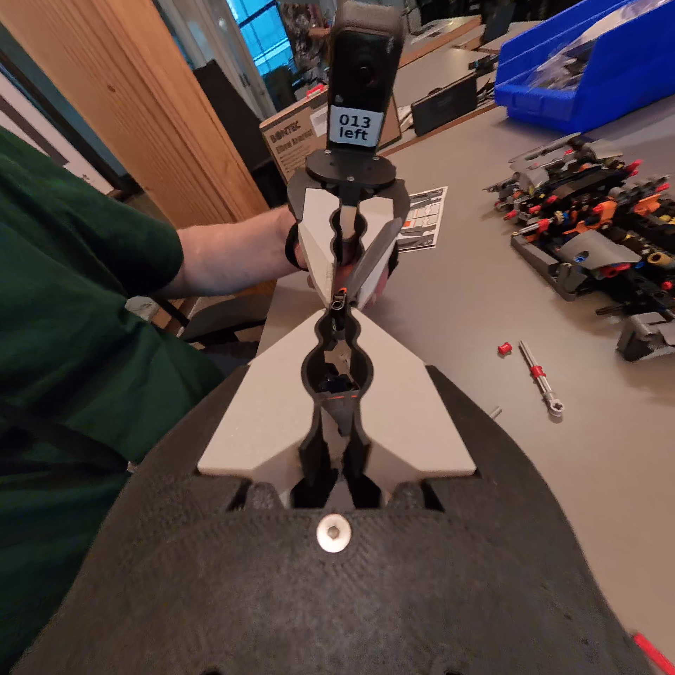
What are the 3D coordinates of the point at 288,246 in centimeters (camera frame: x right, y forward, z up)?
(-4.0, 22.9, 7.4)

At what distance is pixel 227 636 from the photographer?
3.9 centimetres

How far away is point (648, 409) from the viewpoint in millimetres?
168

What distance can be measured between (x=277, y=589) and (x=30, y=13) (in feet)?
2.652

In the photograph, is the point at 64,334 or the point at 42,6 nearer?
the point at 64,334

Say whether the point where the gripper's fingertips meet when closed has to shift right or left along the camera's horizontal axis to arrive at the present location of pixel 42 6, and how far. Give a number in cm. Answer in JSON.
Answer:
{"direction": "left", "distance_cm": 44.7}

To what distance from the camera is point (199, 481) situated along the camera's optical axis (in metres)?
0.061

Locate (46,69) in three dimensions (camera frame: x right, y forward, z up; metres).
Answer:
(-0.495, 0.483, 0.457)

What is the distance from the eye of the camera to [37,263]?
0.236 metres

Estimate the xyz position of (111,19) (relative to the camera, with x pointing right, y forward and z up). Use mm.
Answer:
(-351, 441, 495)

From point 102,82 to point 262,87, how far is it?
224.24 inches

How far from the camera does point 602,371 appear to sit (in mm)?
191

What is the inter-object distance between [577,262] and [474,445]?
0.215 meters

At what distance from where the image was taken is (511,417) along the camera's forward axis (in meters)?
0.195

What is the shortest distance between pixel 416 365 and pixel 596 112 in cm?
50.5

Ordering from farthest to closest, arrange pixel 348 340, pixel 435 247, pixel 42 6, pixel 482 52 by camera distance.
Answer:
1. pixel 482 52
2. pixel 42 6
3. pixel 435 247
4. pixel 348 340

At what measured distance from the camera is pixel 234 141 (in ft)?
3.538

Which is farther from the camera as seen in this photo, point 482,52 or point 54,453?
point 482,52

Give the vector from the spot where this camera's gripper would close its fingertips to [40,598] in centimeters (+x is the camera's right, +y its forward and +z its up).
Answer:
(-20.4, 4.1, -19.3)

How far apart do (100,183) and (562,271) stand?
2.607 ft

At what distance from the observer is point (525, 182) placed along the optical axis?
28.6 centimetres

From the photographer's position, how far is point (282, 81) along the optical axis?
4718 millimetres

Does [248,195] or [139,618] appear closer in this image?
[139,618]

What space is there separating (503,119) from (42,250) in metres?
0.706

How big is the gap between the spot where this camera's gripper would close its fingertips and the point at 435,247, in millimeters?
252

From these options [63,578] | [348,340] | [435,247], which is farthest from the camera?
[435,247]

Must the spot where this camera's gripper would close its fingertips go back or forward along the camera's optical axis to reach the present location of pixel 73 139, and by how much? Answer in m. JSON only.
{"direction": "forward", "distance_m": 0.377}
